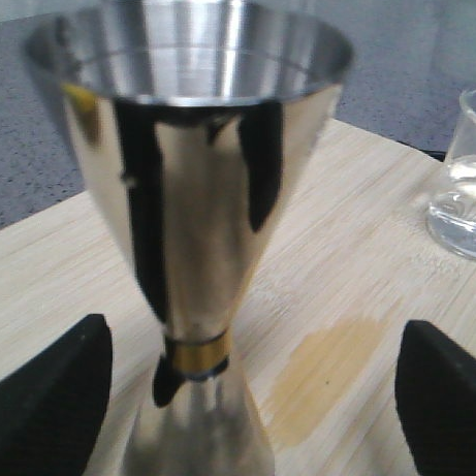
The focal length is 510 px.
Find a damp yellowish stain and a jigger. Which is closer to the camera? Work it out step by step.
Damp yellowish stain: pixel (325, 373), depth: about 16.5 cm
Jigger: pixel (199, 207), depth: about 6.8 cm
Comparison: 6.8 < 16.5
Closer: jigger
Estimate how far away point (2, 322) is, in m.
0.174
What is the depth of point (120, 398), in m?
0.154
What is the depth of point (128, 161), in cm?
6.3
